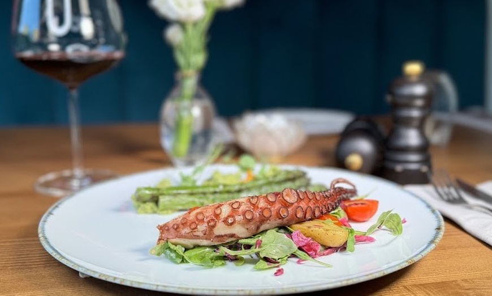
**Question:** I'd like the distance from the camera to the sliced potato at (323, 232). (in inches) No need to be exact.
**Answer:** Roughly 24 in.

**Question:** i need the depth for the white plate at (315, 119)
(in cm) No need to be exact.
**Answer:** Roughly 123 cm.

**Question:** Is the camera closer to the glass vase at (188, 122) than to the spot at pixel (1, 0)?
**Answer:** Yes.

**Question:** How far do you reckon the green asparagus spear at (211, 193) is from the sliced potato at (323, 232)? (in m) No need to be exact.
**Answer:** Roughly 0.15 m.

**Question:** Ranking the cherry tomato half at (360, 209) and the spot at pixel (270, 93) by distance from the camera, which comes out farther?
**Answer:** The spot at pixel (270, 93).

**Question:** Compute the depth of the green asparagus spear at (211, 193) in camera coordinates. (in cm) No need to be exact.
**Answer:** Roughly 74 cm.

